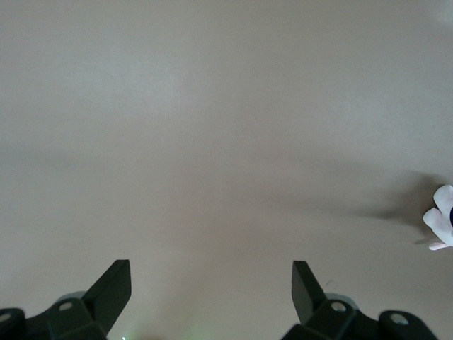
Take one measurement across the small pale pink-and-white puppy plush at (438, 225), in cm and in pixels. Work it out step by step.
True span ≈ 12.4 cm
Opposite edges: (438, 190), (438, 248)
Span in pixels = 248 - 190 = 58 px
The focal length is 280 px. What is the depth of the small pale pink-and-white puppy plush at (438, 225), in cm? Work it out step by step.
Depth = focal length * true span / span in pixels = 280 * 12.4 / 58 = 59.9 cm
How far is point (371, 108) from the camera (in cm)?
55.4
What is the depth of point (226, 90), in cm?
55.4
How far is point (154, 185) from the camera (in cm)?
59.9
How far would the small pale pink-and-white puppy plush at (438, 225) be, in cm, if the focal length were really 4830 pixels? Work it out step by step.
Depth = focal length * true span / span in pixels = 4830 * 12.4 / 58 = 1032.6 cm
